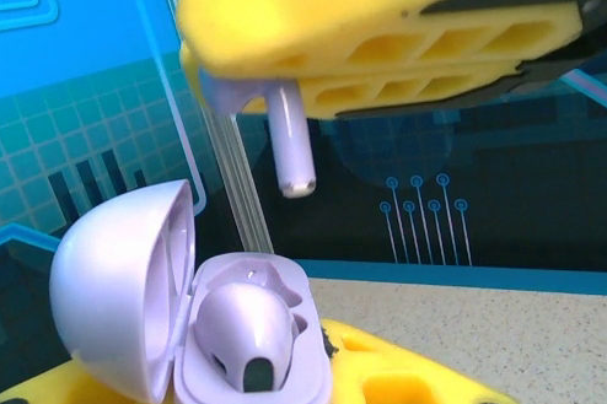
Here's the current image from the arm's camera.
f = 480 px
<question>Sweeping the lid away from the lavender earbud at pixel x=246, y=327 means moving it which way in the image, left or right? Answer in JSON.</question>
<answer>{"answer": "left"}</answer>
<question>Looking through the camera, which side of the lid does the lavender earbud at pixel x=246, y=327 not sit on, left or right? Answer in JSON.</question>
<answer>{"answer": "left"}</answer>
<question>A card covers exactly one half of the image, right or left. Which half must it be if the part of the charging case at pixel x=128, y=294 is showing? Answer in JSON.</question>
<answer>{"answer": "right"}</answer>
